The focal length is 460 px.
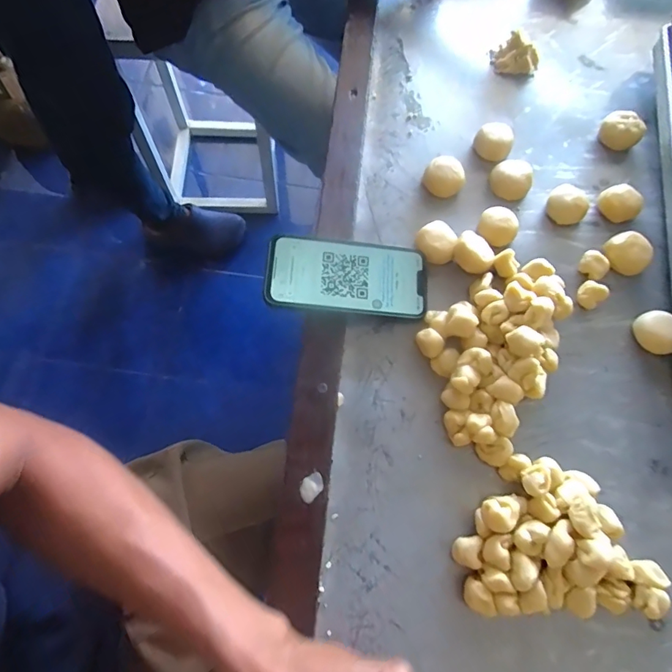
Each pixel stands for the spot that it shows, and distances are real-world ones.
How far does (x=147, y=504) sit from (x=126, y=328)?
923mm

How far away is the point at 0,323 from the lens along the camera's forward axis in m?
1.115

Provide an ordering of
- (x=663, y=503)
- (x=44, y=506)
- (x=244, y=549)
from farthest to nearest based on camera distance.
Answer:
(x=244, y=549), (x=663, y=503), (x=44, y=506)

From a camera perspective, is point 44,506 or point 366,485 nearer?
point 44,506

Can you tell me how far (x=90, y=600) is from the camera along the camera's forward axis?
39.6 cm

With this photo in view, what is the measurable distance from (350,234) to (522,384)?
0.668ft

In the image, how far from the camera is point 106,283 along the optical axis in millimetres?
1166

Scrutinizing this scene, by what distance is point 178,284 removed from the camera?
117.5 cm

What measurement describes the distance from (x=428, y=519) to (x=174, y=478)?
24.8 cm

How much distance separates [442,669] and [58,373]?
1.059 m

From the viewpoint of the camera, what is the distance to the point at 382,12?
21.40 inches

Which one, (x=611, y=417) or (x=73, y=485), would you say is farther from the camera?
(x=611, y=417)

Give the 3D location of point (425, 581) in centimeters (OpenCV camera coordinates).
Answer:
(6.7, 18.5, 35.2)

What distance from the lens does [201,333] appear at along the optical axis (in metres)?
1.141

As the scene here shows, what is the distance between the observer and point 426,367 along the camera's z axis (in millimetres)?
409

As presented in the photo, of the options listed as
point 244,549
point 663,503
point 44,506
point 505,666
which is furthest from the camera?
point 244,549

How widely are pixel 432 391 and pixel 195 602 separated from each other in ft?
0.775

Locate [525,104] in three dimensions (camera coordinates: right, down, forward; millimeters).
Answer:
(216, -263, 519)

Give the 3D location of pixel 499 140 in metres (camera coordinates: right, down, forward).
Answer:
(0.169, -0.203, 0.473)

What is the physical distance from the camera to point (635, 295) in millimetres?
439

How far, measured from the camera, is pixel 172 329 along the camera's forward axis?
114.6 centimetres

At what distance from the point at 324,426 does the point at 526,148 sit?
369mm

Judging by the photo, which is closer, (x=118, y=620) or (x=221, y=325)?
(x=118, y=620)
